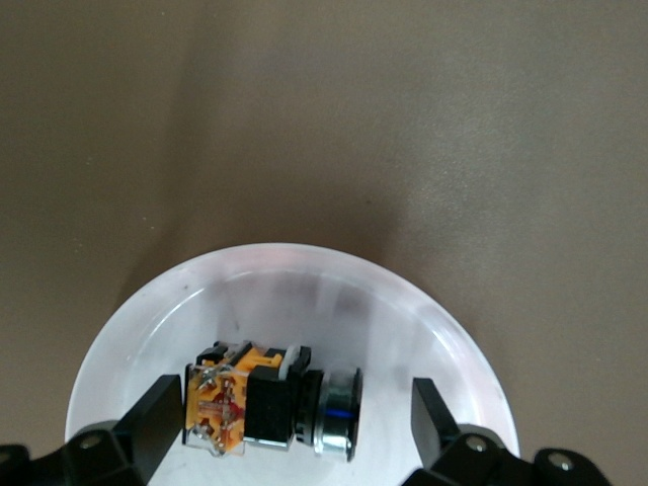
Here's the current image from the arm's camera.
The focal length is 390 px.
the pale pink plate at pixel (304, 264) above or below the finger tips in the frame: above
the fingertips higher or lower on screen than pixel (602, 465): higher
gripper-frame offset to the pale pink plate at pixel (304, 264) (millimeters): right by 2, up by 52 and back by 1
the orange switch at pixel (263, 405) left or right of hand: left
